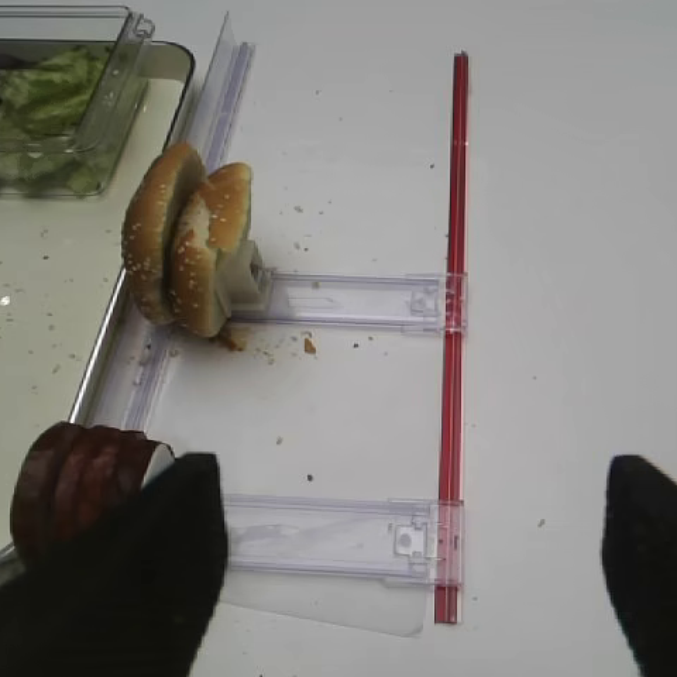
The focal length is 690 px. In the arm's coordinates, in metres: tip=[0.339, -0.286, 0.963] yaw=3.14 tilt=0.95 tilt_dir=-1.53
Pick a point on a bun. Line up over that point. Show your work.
Bun: at (175, 175)
Where the gripper would land: (439, 660)
Gap right in the picture ≈ -0.118 m
Gap up in the picture ≈ 0.198 m
Picture right, in the arm's axes = (cos(yaw), sin(yaw)) = (cos(3.14), sin(3.14)) = (-1.000, 0.002)
Picture up, in the arm's axes = (-sin(yaw), cos(yaw)) = (-0.002, -1.000)
Move = gap right * picture right + gap up * picture up = -0.118 * (-1.000, 0.002) + 0.198 * (-0.002, -1.000) = (0.118, -0.198) m
Goal = tip + move = (0.339, -0.286) + (0.118, -0.198) = (0.457, -0.484) m
Distance to move = sqrt(0.118^2 + (-0.198)^2) = 0.230 m
Lined up to begin with (within 0.02 m)? 0.230 >= 0.02, so no
